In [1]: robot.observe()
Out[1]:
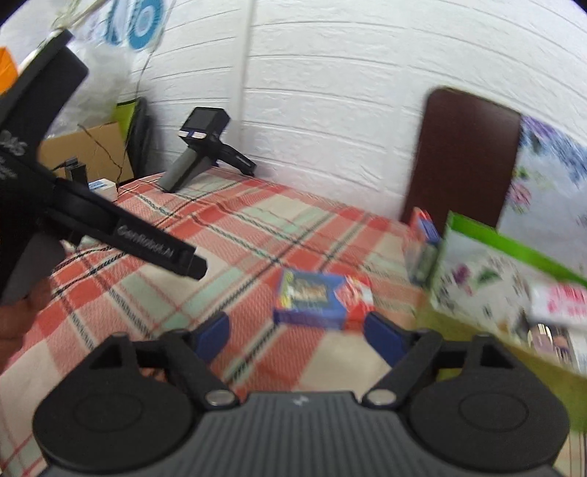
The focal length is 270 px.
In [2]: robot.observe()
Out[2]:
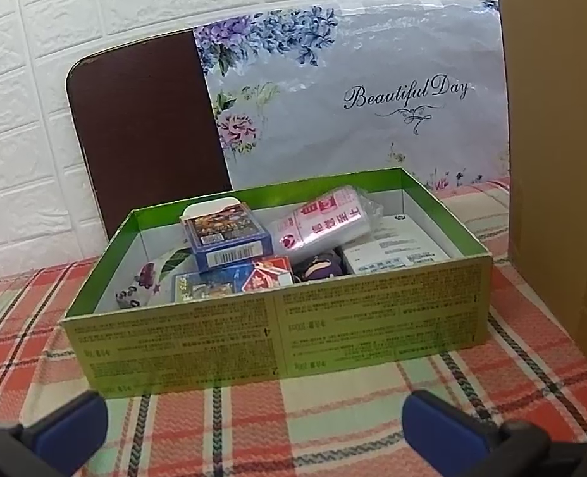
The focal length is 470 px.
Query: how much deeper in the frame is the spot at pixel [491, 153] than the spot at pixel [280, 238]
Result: ~22.4 cm.
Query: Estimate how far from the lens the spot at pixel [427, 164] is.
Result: ~60.8 cm.
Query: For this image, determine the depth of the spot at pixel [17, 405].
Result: ~30.1 cm.
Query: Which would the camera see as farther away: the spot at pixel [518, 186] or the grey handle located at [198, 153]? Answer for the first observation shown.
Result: The grey handle located at [198, 153].
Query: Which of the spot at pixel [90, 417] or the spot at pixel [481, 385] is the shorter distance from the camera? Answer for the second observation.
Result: The spot at pixel [90, 417].
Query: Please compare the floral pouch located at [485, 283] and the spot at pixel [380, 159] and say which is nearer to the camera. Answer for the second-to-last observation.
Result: The floral pouch located at [485, 283].
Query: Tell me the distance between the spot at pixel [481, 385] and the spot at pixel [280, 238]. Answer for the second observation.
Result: ~20.1 cm.
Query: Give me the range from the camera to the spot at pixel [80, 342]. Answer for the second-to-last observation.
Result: ~16.4 cm.
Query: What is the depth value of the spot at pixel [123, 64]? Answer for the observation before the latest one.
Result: ~52.9 cm.
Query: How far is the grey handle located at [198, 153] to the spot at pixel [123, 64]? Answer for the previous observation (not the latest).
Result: ~49.3 cm.
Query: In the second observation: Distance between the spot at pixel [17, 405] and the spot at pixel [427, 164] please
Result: ~54.6 cm.
